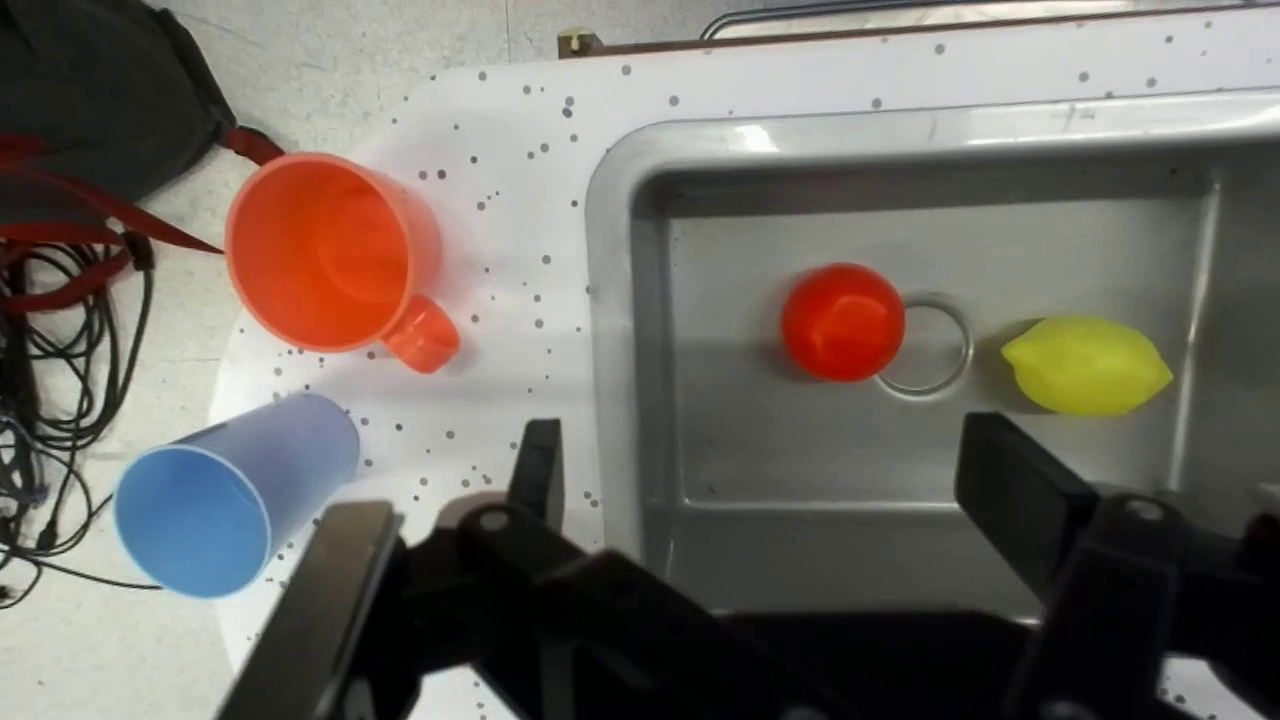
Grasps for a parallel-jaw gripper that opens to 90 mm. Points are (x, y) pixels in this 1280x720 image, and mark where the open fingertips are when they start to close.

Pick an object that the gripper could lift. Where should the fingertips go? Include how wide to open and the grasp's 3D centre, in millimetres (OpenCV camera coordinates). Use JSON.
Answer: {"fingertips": [[337, 124], [398, 370]], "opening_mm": 82, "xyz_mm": [-90, -36, 244]}

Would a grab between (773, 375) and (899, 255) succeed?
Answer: Yes

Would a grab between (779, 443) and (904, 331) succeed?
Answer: No

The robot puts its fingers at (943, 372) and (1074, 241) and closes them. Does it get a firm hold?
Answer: No

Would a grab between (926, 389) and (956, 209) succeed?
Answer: No

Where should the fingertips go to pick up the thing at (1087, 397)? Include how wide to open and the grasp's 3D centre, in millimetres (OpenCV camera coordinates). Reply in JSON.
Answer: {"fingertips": [[1029, 427], [1106, 288]], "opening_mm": 58, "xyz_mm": [163, 0, 279]}

